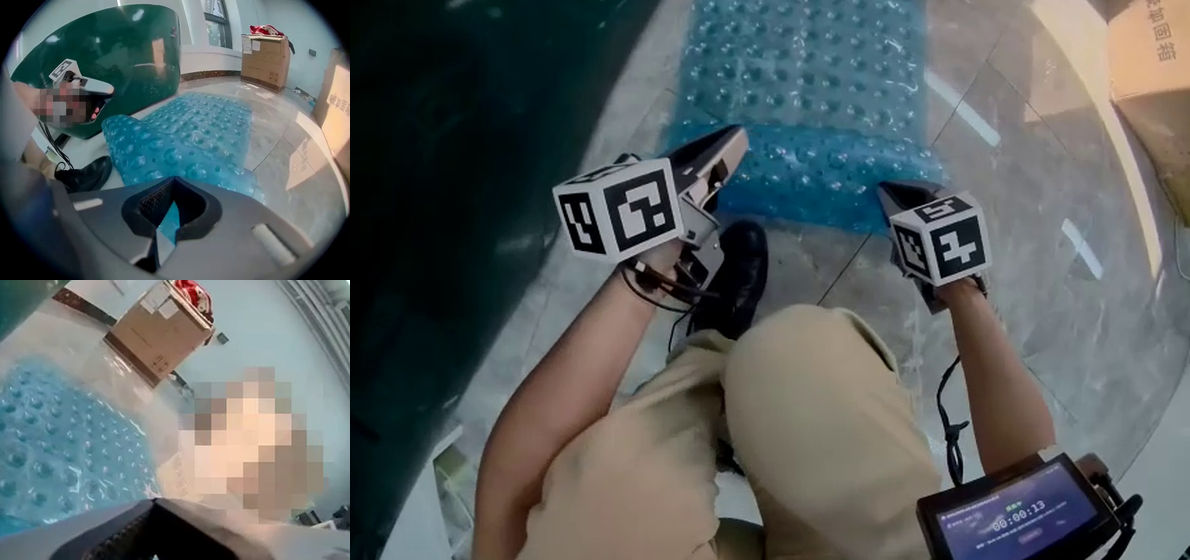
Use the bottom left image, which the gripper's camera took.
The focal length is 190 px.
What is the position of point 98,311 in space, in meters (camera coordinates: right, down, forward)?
(-0.615, -0.905, 1.365)

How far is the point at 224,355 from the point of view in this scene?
3.037 m

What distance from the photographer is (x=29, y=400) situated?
11.16 inches

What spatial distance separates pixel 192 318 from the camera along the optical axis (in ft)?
3.455

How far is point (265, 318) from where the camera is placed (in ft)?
9.342

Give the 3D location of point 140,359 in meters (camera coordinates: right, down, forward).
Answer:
(-0.210, -0.379, 1.145)

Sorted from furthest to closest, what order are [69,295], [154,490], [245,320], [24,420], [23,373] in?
[245,320]
[69,295]
[154,490]
[23,373]
[24,420]

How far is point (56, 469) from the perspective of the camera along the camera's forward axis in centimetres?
24.6

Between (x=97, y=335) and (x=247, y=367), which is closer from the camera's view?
(x=97, y=335)

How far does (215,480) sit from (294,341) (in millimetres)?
3274

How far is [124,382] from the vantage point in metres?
0.807

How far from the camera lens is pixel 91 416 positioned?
420 millimetres

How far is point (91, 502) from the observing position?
0.263 m

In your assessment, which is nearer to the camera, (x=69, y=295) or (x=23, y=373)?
(x=23, y=373)

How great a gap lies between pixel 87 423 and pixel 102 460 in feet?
0.311

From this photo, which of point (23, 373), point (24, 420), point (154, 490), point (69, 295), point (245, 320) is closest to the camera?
point (24, 420)

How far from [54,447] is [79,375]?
30.3 cm

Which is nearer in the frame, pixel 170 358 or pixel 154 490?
pixel 154 490

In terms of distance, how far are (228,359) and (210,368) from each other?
1.089 ft

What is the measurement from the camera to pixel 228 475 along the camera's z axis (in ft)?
3.169

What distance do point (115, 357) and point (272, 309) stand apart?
3.050m

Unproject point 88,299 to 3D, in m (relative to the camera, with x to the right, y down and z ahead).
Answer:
(-0.590, -0.850, 1.116)

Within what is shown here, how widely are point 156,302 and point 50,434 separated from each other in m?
1.028
